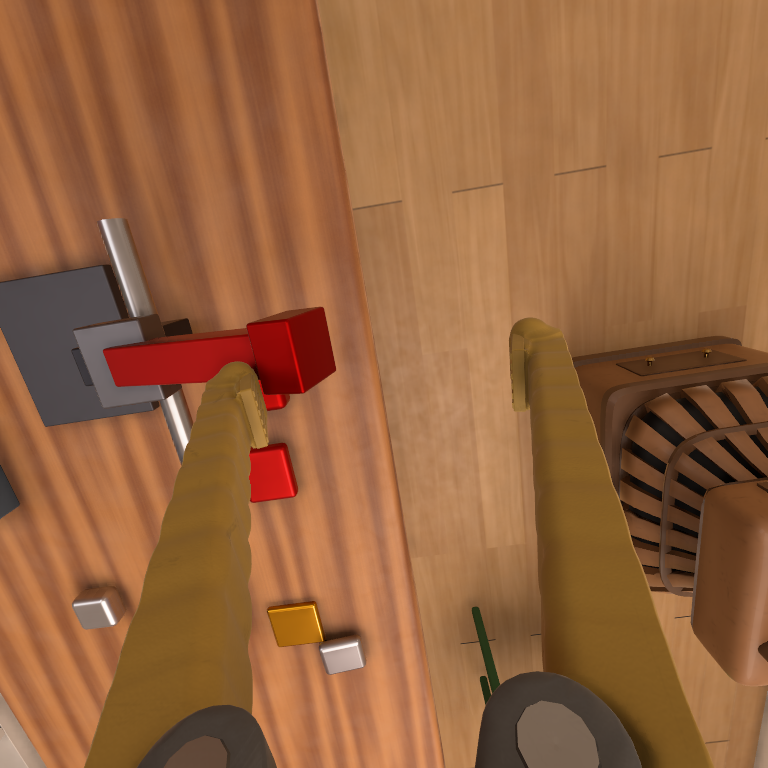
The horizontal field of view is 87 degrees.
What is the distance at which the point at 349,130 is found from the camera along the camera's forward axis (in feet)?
3.491

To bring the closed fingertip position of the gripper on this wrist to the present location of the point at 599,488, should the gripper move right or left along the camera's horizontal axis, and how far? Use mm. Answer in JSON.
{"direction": "right", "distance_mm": 51}

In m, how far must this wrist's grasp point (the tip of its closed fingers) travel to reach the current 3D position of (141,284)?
0.213

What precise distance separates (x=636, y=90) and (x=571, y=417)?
1.332m

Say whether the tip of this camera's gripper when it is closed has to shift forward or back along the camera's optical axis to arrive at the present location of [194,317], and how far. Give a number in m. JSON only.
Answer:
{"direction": "forward", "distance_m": 0.202}

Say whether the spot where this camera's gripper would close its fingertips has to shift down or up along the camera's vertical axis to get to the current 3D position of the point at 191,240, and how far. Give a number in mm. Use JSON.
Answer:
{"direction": "up", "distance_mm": 140}

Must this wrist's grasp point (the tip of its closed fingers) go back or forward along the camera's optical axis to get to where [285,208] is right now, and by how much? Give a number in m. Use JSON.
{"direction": "forward", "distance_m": 0.169}

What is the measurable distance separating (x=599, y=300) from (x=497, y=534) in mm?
863

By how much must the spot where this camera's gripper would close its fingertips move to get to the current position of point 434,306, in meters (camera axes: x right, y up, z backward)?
(0.151, 0.225, -0.971)

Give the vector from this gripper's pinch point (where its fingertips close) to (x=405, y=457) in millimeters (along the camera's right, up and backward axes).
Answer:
(73, -254, -1123)

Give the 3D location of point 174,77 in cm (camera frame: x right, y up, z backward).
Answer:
(-19.2, 28.1, -36.9)

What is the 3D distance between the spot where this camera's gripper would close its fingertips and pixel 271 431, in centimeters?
28.4

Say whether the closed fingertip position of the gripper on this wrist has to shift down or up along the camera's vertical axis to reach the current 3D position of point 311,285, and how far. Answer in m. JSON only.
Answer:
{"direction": "up", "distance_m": 0.098}

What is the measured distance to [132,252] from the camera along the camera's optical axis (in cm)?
30.3

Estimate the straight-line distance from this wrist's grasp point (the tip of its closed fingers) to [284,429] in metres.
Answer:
0.276

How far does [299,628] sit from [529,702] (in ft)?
1.966

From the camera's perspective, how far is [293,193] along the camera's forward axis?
39.9cm

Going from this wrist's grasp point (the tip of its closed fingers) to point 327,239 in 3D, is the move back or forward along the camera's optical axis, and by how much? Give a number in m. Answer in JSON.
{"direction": "forward", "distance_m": 0.178}

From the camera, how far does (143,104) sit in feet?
1.232

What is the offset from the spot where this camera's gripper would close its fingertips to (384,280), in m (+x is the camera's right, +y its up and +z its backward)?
(0.001, 0.297, -0.947)
